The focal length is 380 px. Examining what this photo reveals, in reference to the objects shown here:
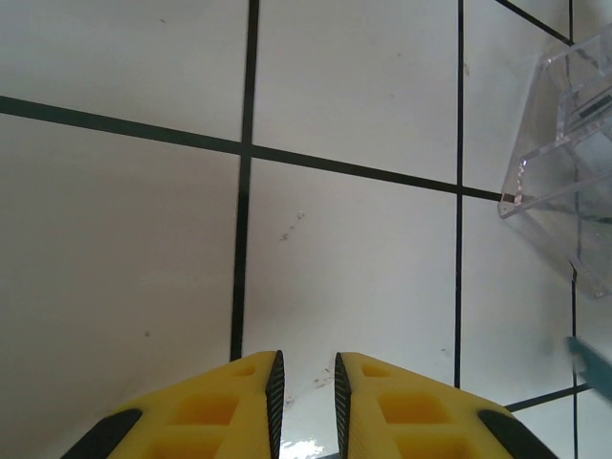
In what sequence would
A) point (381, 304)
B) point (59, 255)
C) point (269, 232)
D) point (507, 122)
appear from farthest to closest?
1. point (507, 122)
2. point (381, 304)
3. point (269, 232)
4. point (59, 255)

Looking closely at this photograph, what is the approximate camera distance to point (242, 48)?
0.382 feet

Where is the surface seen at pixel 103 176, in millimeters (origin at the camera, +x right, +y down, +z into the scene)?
(-51, -14, 96)

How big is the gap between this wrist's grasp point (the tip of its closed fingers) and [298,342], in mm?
29

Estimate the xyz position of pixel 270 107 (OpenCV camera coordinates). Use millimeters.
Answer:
(-11, -40, 121)

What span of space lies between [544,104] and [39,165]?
0.760ft

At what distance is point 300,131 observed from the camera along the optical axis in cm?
12.6

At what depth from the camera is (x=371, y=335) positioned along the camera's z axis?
0.137 meters

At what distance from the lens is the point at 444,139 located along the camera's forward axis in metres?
0.162

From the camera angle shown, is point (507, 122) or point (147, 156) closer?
point (147, 156)

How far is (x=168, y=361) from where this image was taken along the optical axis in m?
0.102

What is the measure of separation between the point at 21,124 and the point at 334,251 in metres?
0.093

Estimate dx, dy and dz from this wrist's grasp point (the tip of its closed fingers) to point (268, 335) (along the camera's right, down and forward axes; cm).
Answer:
(-1.3, -0.2, 2.3)

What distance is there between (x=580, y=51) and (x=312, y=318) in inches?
9.27

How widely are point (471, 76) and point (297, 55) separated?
9.3cm

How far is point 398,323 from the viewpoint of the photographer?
14.4 cm

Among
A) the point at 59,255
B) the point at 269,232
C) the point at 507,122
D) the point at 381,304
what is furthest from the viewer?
the point at 507,122

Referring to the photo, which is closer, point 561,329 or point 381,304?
point 381,304

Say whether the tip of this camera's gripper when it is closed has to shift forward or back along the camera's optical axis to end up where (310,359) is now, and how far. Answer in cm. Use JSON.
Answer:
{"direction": "forward", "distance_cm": 3.0}

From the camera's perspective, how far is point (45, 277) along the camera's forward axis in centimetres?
8.9

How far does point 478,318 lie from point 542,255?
61 mm

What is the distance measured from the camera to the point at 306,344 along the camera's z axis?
0.406 ft

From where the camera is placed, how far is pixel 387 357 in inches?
5.55

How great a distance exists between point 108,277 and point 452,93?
0.153 metres

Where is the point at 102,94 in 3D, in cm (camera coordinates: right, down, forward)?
(-5.2, -3.5, 9.6)

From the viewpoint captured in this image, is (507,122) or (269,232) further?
(507,122)

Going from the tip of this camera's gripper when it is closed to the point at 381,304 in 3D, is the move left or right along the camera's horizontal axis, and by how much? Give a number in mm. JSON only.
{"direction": "right", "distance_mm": 27}
